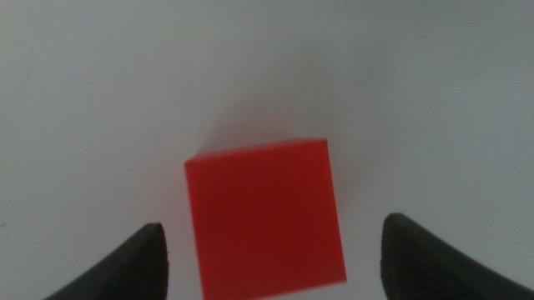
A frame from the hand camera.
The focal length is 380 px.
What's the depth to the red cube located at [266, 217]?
14.0 centimeters
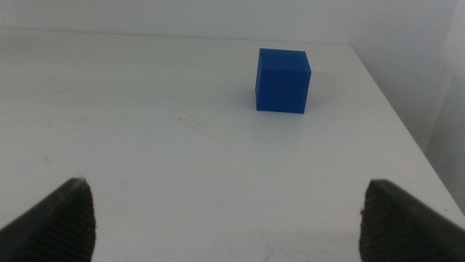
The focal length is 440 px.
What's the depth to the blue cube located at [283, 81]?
45.0 centimeters
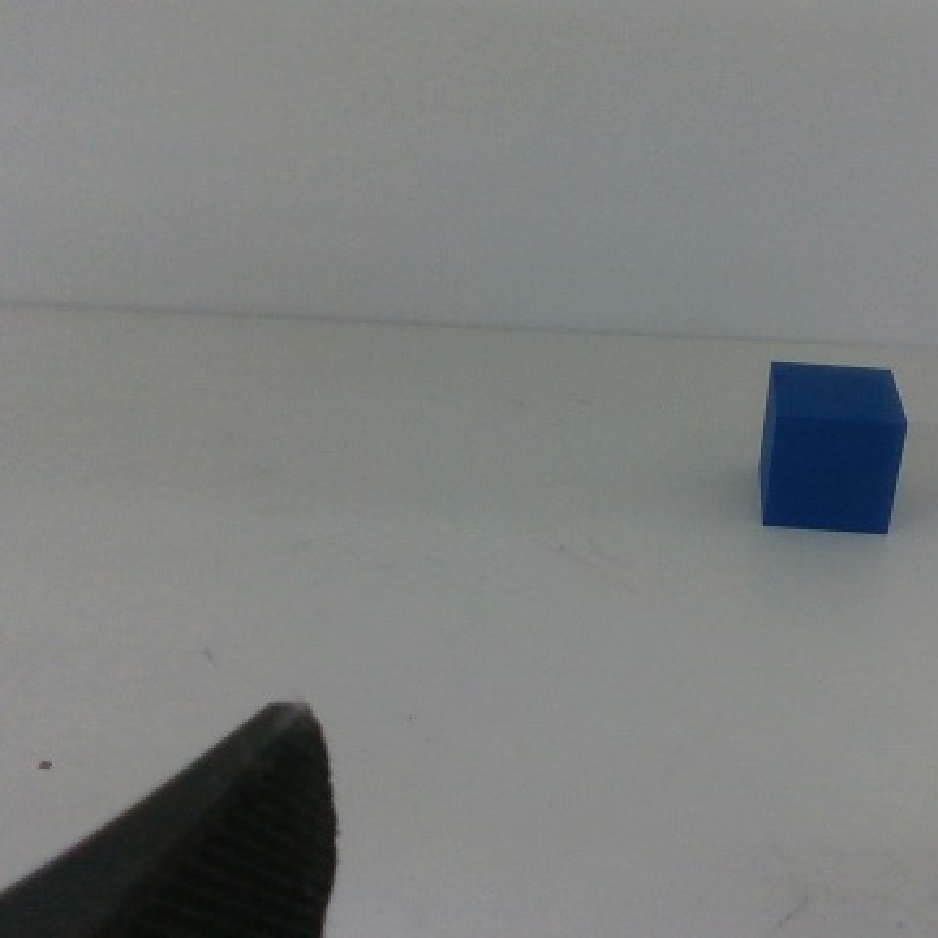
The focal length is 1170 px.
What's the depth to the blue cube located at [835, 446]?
45.0 centimeters
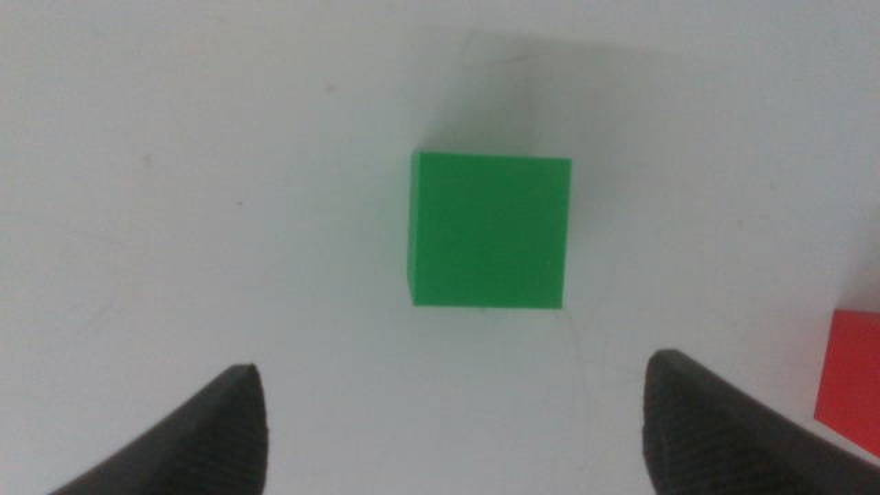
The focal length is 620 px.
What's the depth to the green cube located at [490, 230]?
20.1 centimeters
